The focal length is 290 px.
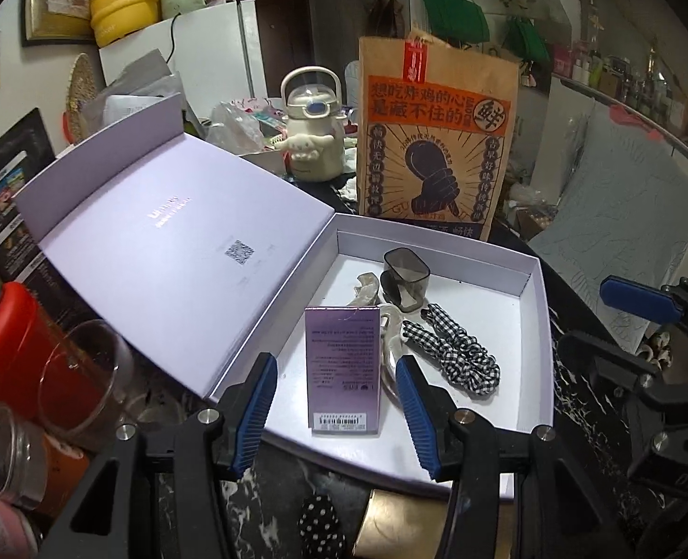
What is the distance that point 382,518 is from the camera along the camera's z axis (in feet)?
0.40

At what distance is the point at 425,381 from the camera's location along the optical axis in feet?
0.32

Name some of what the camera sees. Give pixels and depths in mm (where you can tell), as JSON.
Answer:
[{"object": "red can", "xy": [8, 343]}, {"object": "cream kettle", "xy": [311, 131], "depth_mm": 394}, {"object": "checked scrunchie", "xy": [453, 351], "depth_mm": 212}, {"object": "open lilac gift box", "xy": [536, 296], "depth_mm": 229}, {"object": "small purple carton", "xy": [342, 369], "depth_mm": 188}, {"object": "tall paper bag", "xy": [433, 139], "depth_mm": 240}]

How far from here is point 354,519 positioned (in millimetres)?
150

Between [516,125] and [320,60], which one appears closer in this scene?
[516,125]

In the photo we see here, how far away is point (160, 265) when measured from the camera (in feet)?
0.63

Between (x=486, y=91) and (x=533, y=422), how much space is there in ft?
0.89

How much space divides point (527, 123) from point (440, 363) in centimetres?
214.3

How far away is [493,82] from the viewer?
0.19 m

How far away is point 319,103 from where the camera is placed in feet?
1.22

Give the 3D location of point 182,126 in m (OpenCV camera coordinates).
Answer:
(-0.197, -0.190, 0.281)

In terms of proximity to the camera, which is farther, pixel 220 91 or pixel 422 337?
pixel 220 91

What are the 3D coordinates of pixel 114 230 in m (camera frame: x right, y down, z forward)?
(-0.196, -0.043, 0.189)

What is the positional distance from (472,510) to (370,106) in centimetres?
26.7

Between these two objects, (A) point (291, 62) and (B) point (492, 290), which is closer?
(B) point (492, 290)

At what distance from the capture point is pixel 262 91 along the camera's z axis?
0.77 meters

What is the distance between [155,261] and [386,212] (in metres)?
0.23

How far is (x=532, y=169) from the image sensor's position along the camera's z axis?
5.013 ft
